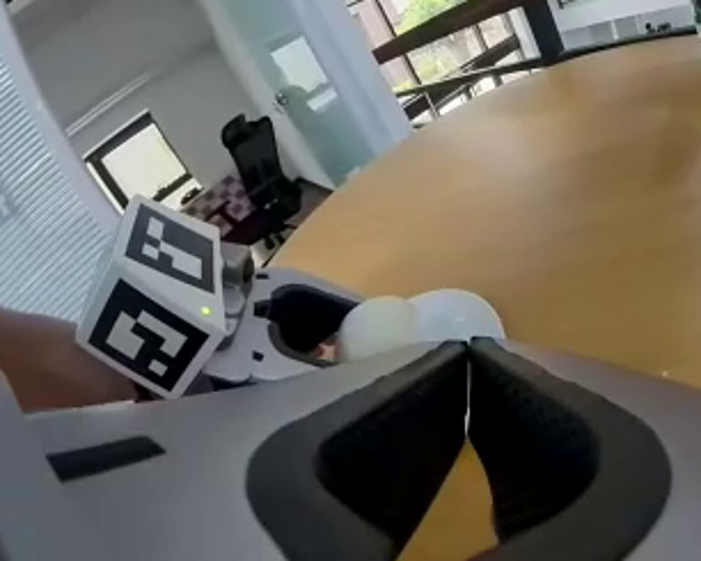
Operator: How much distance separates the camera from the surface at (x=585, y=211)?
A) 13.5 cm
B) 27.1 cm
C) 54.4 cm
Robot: B
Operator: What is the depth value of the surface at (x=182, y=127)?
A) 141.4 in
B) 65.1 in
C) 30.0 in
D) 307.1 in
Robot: A
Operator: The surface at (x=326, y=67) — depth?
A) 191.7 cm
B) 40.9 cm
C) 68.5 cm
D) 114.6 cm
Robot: D
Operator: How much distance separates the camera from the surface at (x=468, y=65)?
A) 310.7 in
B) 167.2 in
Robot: B
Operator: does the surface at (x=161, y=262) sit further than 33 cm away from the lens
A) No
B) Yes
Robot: A
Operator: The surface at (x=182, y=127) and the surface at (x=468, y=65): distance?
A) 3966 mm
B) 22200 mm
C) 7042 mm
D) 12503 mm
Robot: A
